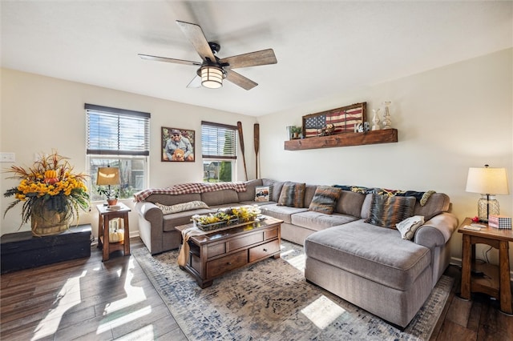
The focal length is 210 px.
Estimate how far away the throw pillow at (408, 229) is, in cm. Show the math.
Opposite edges: (398, 230), (423, 216)
True span ≈ 29.3 cm
Span in pixels = √((423 − 398)² + (230 − 216)²) = 29 px
Distance = focal length × true span / span in pixels = 210 × 29.3 / 29 = 212.2 cm
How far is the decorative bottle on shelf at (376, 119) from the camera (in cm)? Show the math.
Opposite edges: (376, 109), (375, 130)
True span ≈ 31.3 cm
Span in pixels = √((376 − 375)² + (130 − 109)²) = 21 px
Distance = focal length × true span / span in pixels = 210 × 31.3 / 21 = 313.0 cm
